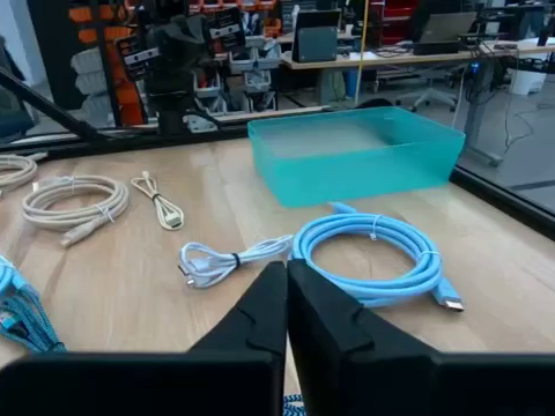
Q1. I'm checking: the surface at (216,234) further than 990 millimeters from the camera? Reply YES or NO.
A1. NO

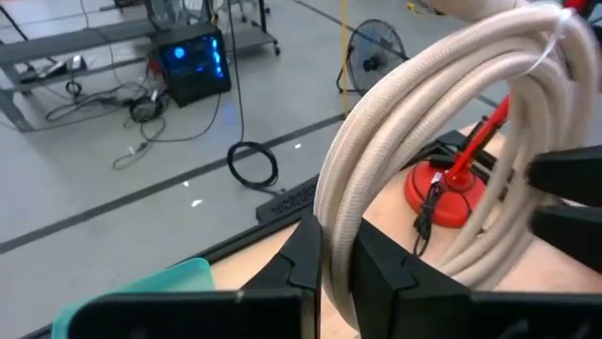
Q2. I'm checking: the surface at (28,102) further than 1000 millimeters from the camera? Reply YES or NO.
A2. YES

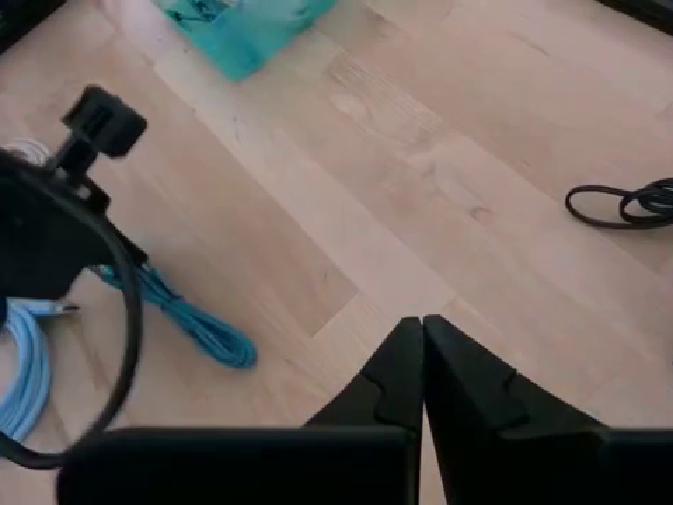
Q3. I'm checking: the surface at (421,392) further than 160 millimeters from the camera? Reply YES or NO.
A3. NO

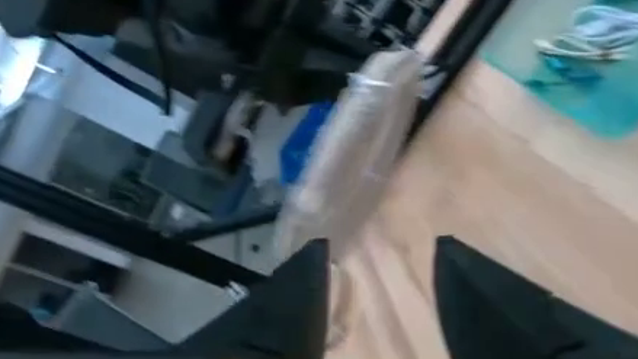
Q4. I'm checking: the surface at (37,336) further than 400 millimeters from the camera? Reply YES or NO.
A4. YES

